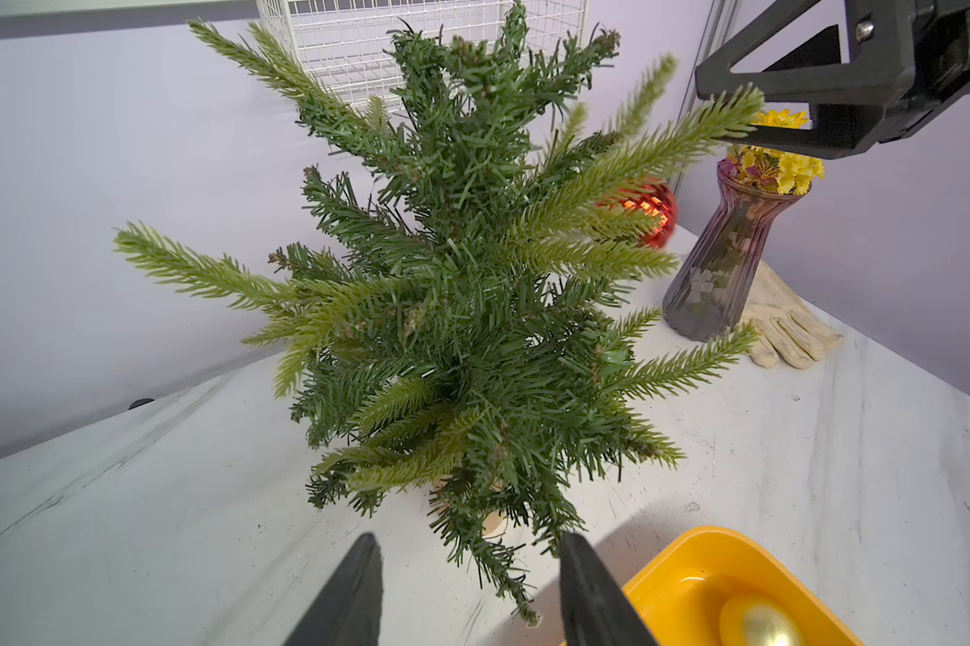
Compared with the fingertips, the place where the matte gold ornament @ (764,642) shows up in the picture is lower.
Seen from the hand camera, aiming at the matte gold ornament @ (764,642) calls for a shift down.
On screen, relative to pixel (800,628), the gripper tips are higher.
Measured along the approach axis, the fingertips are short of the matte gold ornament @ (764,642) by 110 millimetres.
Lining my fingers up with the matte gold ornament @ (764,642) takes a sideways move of 213 millimetres right.
